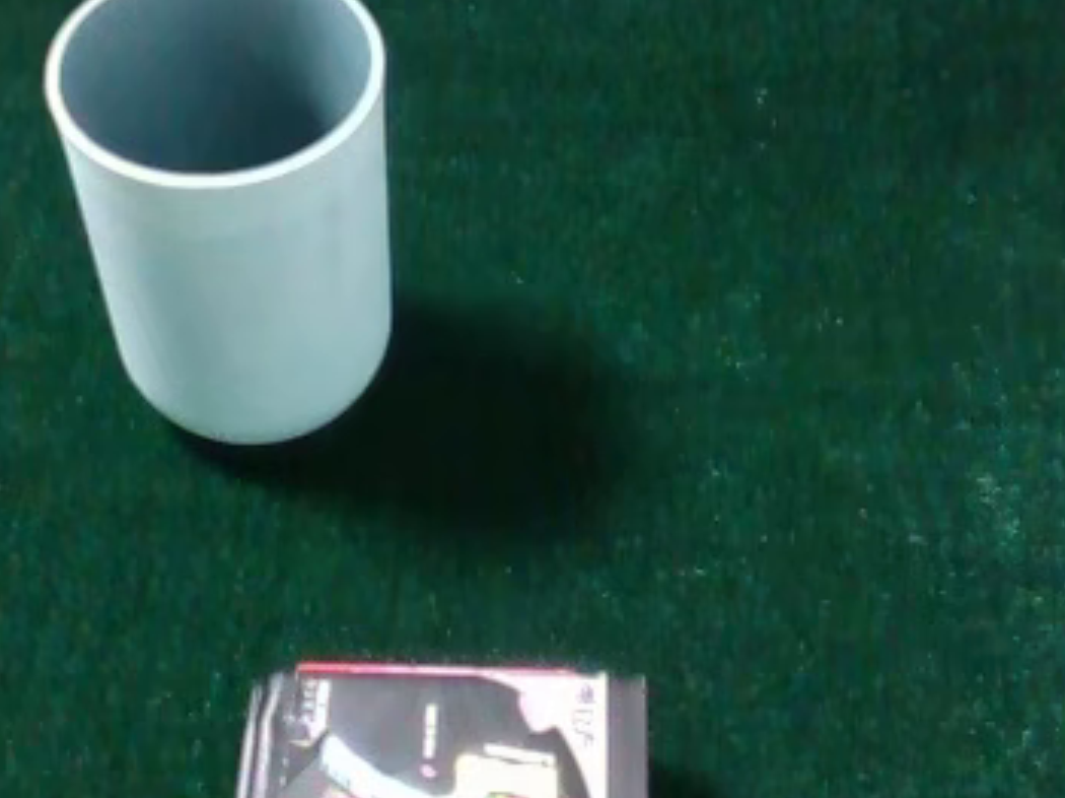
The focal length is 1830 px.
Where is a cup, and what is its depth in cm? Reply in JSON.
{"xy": [226, 236], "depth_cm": 38.0}
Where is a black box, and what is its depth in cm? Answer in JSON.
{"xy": [439, 796], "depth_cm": 34.9}
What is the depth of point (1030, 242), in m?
0.498
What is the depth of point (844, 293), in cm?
48.5
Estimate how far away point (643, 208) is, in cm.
50.5
